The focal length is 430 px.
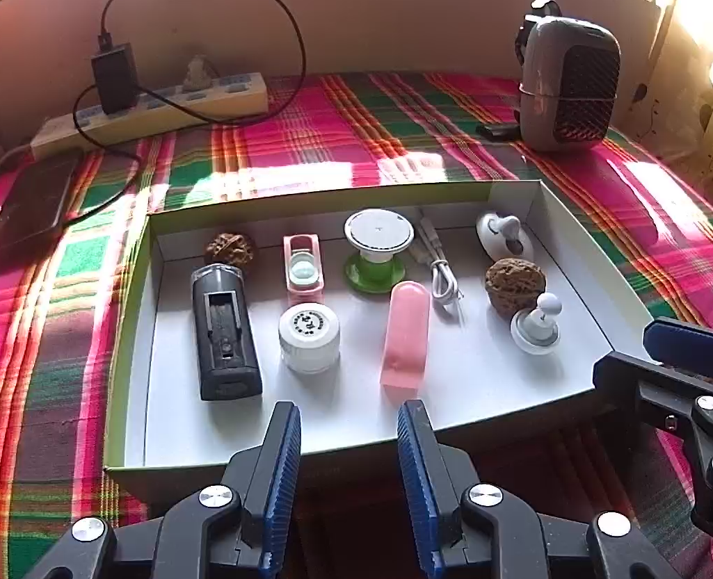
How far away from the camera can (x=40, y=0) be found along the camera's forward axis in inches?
12.51

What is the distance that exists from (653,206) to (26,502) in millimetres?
500

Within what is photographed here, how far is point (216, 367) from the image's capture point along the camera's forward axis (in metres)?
0.165

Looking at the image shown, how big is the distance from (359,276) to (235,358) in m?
0.085

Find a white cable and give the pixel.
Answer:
(441, 277)

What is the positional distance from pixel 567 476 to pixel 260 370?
14.6 centimetres

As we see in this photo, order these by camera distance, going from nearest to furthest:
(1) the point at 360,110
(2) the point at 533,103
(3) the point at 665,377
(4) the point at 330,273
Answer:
(3) the point at 665,377, (4) the point at 330,273, (2) the point at 533,103, (1) the point at 360,110

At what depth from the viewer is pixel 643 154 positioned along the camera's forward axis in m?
0.418

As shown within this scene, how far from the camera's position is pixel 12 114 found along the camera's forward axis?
15.50 inches

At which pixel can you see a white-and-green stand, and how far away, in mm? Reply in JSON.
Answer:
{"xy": [377, 249], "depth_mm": 203}

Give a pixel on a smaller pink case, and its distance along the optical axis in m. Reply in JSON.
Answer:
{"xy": [303, 266], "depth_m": 0.205}

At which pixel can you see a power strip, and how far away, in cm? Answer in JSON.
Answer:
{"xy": [153, 110], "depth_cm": 36.2}

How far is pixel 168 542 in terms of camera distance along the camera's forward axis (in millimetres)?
61

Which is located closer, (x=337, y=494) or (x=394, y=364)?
(x=337, y=494)

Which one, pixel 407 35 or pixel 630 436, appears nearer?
pixel 630 436

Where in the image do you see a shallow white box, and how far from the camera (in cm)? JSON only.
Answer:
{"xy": [577, 264], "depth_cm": 23.1}

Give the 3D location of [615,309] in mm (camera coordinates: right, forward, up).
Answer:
(140, 201, -10)

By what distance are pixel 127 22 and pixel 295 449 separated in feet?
1.711

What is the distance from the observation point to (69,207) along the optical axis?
11.16 inches

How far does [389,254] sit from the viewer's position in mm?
218

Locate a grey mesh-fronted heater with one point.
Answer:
(569,85)

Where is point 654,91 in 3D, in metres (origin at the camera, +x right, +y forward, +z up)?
(0.549, 0.588, 0.370)

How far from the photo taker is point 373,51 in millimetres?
501
